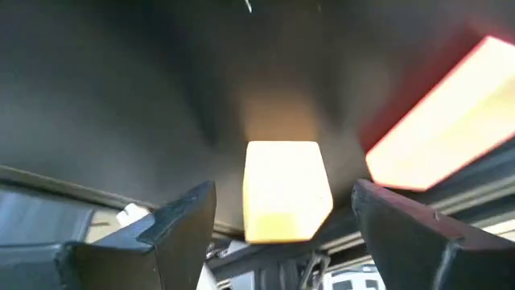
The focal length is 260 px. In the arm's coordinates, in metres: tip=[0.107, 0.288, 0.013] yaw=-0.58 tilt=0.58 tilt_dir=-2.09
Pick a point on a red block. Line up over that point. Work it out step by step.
Red block: at (438, 125)
Spot straight below the gripper: (288, 189)
Gap right in the image ≈ 0.057 m
Gap up in the image ≈ 0.024 m
Image right, in the arm's axes = (cos(yaw), sin(yaw)) = (cos(-0.58), sin(-0.58)) = (0.836, -0.548)
Image up, in the arm's axes = (-sin(yaw), cos(yaw)) = (0.548, 0.836)
Move = gap right × image right + gap up × image up = 0.057 × (0.836, -0.548) + 0.024 × (0.548, 0.836) = (0.061, -0.011) m
Target = tip + move = (0.107, 0.288) + (0.061, -0.011) = (0.168, 0.277) m
Length of the move = √(0.061² + (-0.011)²) = 0.062 m
Lined up before moving (within 0.02 m)? 0.062 ≥ 0.02, so no
